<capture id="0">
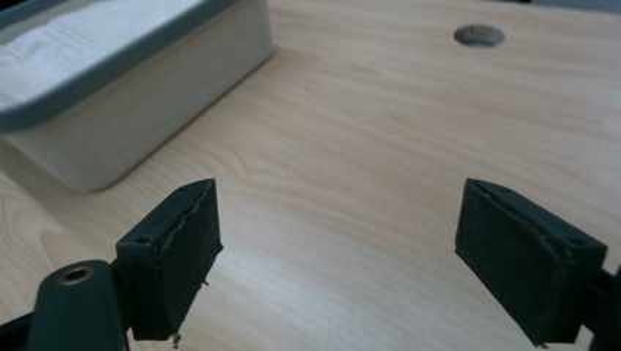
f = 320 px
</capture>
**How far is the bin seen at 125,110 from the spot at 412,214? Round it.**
0.22 m or so.

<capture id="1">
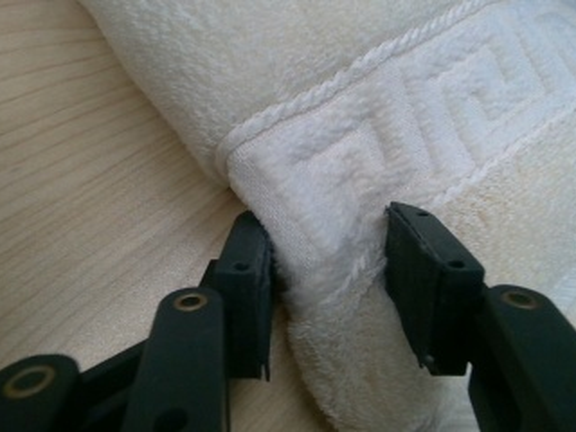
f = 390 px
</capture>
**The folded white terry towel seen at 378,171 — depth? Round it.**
Roughly 0.10 m from the viewpoint.

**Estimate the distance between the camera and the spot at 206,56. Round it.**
I'd say 0.10 m.

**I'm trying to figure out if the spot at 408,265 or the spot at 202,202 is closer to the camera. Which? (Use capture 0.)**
The spot at 202,202 is in front.

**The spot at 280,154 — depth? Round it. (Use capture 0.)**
Estimated at 0.25 m.

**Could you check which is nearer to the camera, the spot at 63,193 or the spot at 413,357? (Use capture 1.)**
The spot at 413,357.

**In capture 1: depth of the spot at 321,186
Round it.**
About 0.09 m from the camera.

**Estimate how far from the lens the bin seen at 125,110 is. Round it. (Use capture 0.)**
Roughly 0.23 m from the viewpoint.

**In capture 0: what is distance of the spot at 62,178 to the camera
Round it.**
Maybe 0.24 m.

